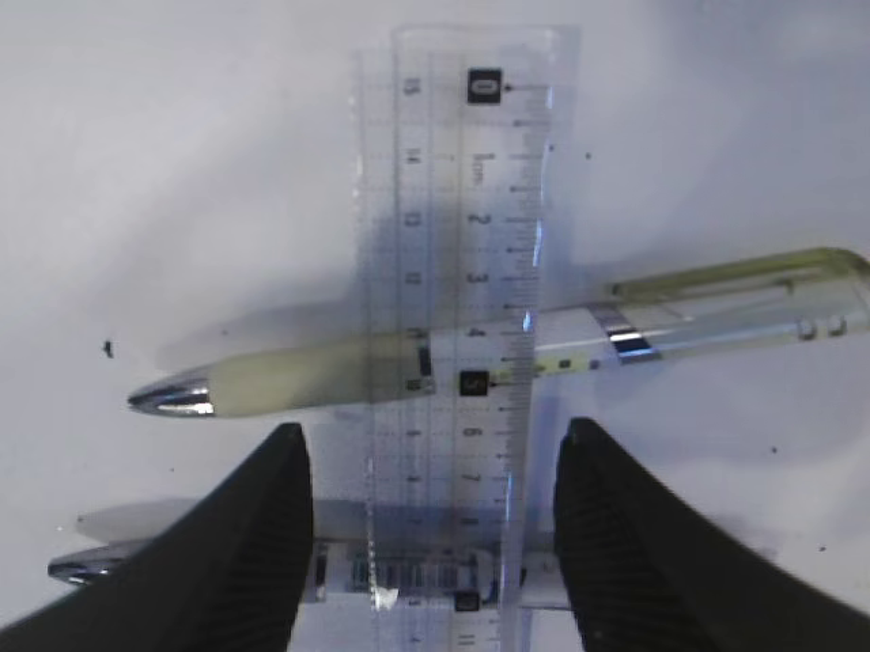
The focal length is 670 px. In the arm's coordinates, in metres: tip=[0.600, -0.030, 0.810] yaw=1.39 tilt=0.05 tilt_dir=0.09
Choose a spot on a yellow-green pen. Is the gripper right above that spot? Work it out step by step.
Yellow-green pen: pixel (340, 375)
Spot straight below the gripper: (430, 434)
Gap right in the picture ≈ -0.016 m
Gap up in the picture ≈ 0.011 m
Picture right, in the arm's axes = (cos(yaw), sin(yaw)) = (cos(1.39), sin(1.39)) = (0.180, 0.984)
Picture up, in the arm's axes = (-sin(yaw), cos(yaw)) = (-0.984, 0.180)
Move = gap right × picture right + gap up × picture up = -0.016 × (0.180, 0.984) + 0.011 × (-0.984, 0.180) = (-0.014, -0.014) m
Target = tip + move = (0.600, -0.030) + (-0.014, -0.014) = (0.586, -0.044) m
Length of the move = √((-0.014)² + (-0.014)²) = 0.01980 m
Lined up (within 0.02 m)? 0.01980 < 0.02, so yes
